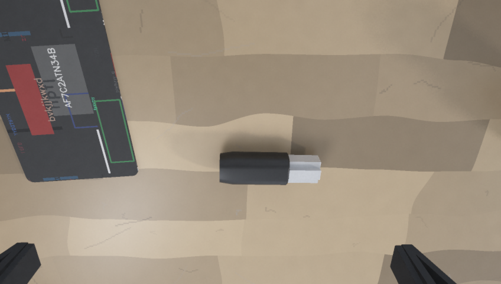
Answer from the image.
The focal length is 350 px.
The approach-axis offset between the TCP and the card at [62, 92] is 6.5 cm.
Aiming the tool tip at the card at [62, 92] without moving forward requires 7.1 cm to the left and 3.0 cm up.
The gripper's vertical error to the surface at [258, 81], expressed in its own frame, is 3.4 cm up.
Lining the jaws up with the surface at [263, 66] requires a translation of 1.6 cm to the right and 4.0 cm up.
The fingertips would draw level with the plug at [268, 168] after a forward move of 5.9 cm.
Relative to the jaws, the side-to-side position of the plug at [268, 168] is 1.9 cm to the right.
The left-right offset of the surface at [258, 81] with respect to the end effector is 1.4 cm to the right.
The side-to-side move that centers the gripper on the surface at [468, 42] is 10.4 cm to the right.
